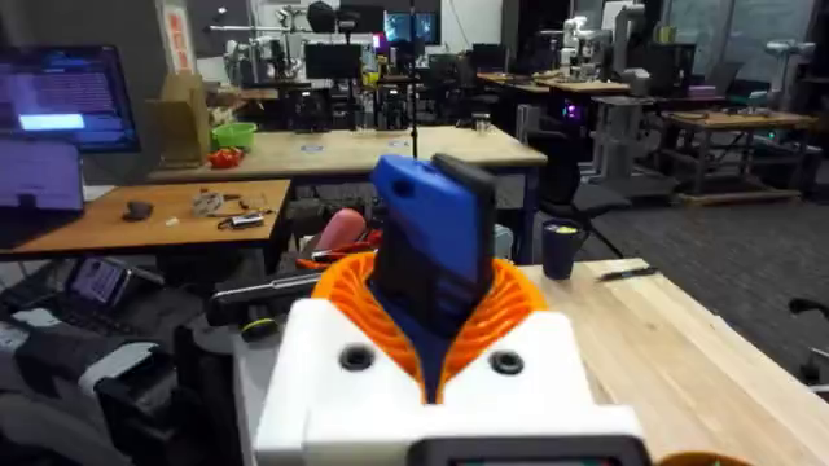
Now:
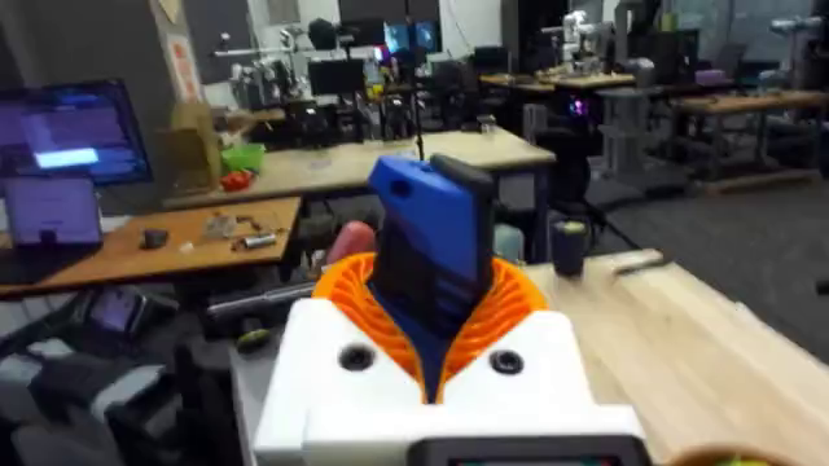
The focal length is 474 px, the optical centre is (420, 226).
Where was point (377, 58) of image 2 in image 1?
[375, 46]
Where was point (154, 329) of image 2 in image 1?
[137, 302]
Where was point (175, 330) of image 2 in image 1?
[159, 305]
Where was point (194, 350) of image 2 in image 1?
[195, 331]
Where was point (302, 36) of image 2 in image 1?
[300, 18]
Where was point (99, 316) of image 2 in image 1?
[80, 286]
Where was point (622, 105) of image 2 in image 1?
[615, 113]
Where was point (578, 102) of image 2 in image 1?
[571, 107]
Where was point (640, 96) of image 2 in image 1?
[633, 105]
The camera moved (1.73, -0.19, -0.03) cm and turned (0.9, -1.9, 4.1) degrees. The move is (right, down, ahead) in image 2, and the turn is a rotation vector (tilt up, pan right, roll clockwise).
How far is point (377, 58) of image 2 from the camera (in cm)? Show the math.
In image 1: (375, 46)
Lens distortion: small
Corrected for the turn = (375, 46) rotated by (-0.9, 1.9, -4.1) degrees = (379, 58)
Shift in x = 379 - 377 = 2 px, too small to triangulate
Estimated depth ≈ 534.4 cm
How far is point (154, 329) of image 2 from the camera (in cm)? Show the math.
In image 1: (137, 302)
Lens distortion: small
Corrected for the turn = (137, 302) rotated by (-0.9, 1.9, -4.1) degrees = (163, 327)
Shift in x = 163 - 154 = 9 px, too small to triangulate
Estimated depth ≈ 84.5 cm
